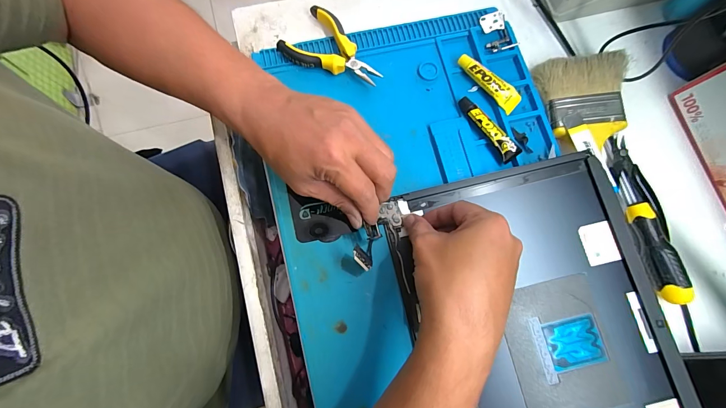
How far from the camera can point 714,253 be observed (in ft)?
1.156

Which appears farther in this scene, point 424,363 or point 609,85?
point 609,85

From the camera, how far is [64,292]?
0.645 ft

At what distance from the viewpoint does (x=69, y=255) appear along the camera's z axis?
205mm

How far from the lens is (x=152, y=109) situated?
43.63 inches

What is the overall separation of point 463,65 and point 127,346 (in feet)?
1.329

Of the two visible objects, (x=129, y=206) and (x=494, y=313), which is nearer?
(x=494, y=313)

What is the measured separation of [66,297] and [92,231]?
0.047 m

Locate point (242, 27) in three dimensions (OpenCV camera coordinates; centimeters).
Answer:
(-14.7, -21.5, 38.6)

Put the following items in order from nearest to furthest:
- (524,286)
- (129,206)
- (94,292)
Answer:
(94,292) < (129,206) < (524,286)

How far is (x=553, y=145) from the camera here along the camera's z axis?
359 mm

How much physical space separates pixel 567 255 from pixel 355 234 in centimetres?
21.9

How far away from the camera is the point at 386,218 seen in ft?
1.096

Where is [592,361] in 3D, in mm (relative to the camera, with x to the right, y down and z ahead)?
(219, 150, 303)

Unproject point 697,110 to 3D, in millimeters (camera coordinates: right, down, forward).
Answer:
(381, -107, 362)

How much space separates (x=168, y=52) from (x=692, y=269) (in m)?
0.576

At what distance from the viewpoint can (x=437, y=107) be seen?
0.365 metres

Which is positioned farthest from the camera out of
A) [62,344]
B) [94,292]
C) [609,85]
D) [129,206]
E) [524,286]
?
[609,85]

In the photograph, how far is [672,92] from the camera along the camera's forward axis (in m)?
0.379

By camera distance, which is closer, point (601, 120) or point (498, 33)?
point (601, 120)

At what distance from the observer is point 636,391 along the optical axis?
11.70 inches

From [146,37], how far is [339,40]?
18.7cm

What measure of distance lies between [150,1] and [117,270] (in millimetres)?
226
